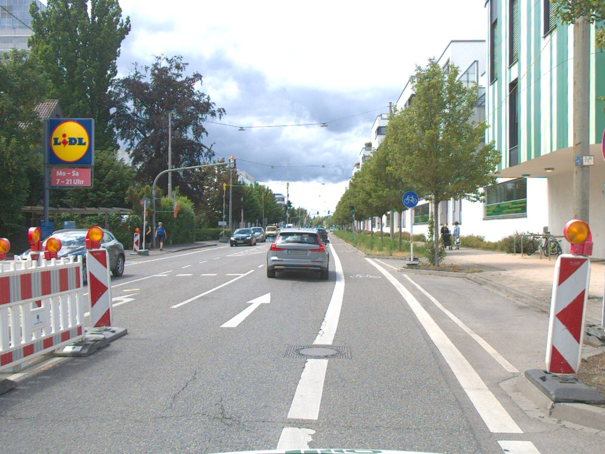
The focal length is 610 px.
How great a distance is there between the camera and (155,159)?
67412 mm

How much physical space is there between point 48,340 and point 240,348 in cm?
214

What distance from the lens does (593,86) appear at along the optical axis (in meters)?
12.2

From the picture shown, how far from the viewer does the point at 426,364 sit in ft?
22.0

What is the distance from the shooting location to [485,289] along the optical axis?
1532 centimetres

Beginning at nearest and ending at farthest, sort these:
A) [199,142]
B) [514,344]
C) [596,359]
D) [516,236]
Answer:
[596,359] < [514,344] < [516,236] < [199,142]

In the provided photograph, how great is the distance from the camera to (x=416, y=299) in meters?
12.8

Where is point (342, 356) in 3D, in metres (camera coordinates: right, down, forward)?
(0.45, 1.41, 6.96)

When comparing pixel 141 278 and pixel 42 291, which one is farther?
pixel 141 278

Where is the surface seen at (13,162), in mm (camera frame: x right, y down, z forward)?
(-13998, -2965, 29506)

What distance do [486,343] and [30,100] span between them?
32.8m

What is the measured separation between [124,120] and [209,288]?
55.5 m

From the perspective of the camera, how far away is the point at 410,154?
21573mm

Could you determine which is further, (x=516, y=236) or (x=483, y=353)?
(x=516, y=236)

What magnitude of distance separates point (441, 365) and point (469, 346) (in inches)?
44.7

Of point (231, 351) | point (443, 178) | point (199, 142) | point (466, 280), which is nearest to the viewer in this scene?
point (231, 351)

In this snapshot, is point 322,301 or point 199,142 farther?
point 199,142

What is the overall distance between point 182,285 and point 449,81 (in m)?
11.6

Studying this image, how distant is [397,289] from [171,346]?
8698mm

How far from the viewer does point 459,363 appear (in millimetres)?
6670

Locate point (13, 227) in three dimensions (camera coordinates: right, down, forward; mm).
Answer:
(-16785, 28, 35427)

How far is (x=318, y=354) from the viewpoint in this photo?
7149 millimetres

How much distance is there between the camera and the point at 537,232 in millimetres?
26808
